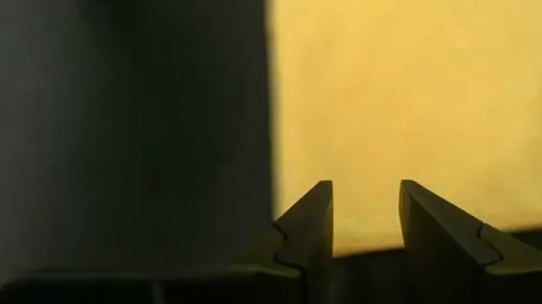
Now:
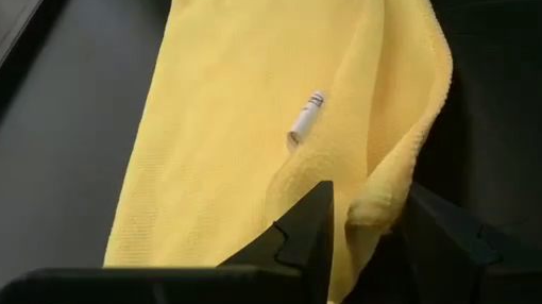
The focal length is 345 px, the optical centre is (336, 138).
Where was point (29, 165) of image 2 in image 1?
out of view
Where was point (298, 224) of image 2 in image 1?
on the gripper
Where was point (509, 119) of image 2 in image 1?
out of view
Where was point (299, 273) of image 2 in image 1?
on the gripper
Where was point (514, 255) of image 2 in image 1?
on the gripper
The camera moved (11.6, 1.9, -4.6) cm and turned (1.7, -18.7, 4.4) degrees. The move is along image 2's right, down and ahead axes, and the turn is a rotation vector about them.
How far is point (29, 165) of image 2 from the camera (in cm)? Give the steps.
Same point in image 1: out of view, so can't triangulate
Estimated depth ≈ 31.2 cm
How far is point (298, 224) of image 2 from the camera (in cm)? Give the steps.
Same point in image 1: it moves with the camera, so can't triangulate
Estimated depth ≈ 7.4 cm
